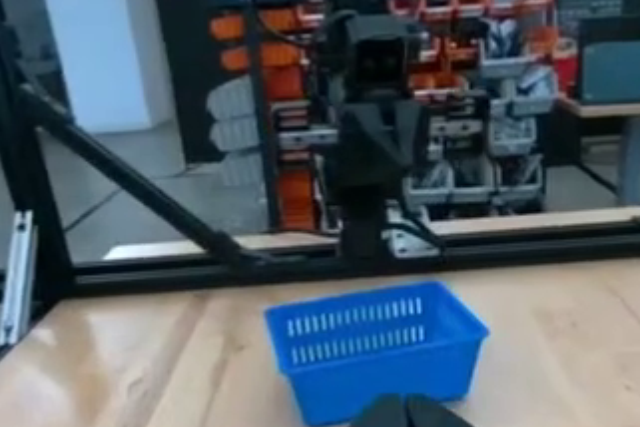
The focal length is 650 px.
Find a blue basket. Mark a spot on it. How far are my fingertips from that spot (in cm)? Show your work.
Where the fingertips would meet: pixel (401, 419), depth ≈ 10.9 cm
Blue basket: pixel (377, 364), depth ≈ 45.5 cm
Forward = object depth − fingertip depth = 45.5 − 10.9 = 34.6 cm
Right of the fingertips ≈ 1.7 cm
Down from the fingertips ≈ 2.0 cm
Total distance = √(forward² + right² + down²) = √(34.6² + 1.7² + 2.0²) = 34.7 cm
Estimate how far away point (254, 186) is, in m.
2.754
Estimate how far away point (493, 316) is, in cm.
61.0
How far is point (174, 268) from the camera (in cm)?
77.0
